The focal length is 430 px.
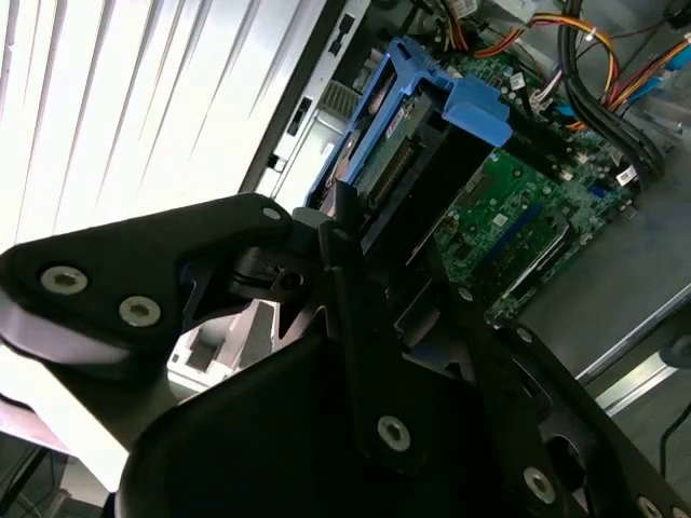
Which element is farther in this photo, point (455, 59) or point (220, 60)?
point (220, 60)

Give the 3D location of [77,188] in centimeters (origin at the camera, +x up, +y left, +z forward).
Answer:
(7.9, 30.9, 49.1)

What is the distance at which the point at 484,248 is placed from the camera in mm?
487

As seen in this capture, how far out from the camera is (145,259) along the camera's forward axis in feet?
0.259

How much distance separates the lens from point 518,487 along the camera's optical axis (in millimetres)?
66

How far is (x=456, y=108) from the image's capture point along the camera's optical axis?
114 millimetres

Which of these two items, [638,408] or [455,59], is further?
[638,408]

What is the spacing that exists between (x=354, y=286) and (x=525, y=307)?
0.484 metres

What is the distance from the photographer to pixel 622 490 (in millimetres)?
82

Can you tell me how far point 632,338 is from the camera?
0.351 m

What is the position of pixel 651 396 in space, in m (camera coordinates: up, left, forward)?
(-0.212, -0.464, 0.638)

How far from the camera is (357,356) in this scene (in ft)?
0.250

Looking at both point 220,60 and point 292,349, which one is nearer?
point 292,349

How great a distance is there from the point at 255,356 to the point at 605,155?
16.22 inches

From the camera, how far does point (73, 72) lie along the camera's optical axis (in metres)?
0.424

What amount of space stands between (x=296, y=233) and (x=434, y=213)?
45mm

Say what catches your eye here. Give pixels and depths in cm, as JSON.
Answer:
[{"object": "disk", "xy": [416, 146], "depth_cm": 12.7}]

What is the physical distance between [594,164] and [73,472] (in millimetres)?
2493
